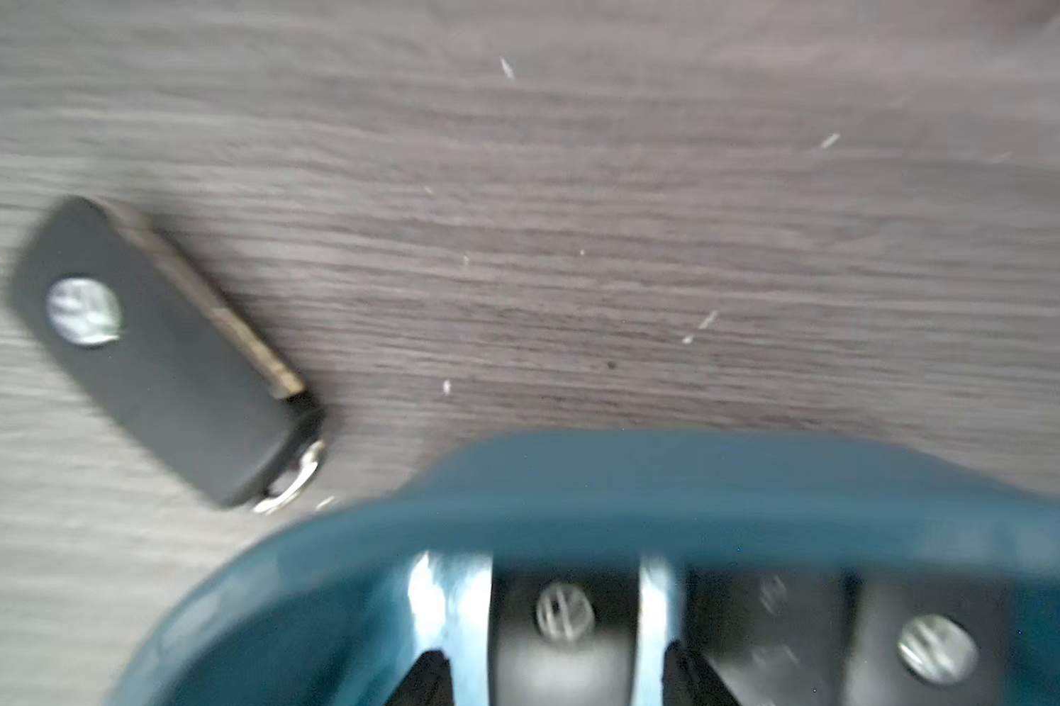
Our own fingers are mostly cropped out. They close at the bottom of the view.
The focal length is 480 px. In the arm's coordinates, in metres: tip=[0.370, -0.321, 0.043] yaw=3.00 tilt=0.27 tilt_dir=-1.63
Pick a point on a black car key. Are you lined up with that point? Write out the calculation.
Black car key: at (149, 338)
Where the gripper would land: (549, 678)
Offset right in the picture ≈ -0.082 m
Offset up in the picture ≈ 0.063 m
Picture right, in the arm's axes = (cos(yaw), sin(yaw)) = (cos(3.00), sin(3.00)) = (-0.990, 0.141)
Picture up, in the arm's axes = (-sin(yaw), cos(yaw)) = (-0.141, -0.990)
Move = offset right × picture right + offset up × picture up = -0.082 × (-0.990, 0.141) + 0.063 × (-0.141, -0.990) = (0.072, -0.074) m
New position = tip + move = (0.370, -0.321) + (0.072, -0.074) = (0.442, -0.395) m
Length of the move = √(0.072² + (-0.074)²) = 0.103 m
Lined up (within 0.02 m)? 0.103 ≥ 0.02, so no
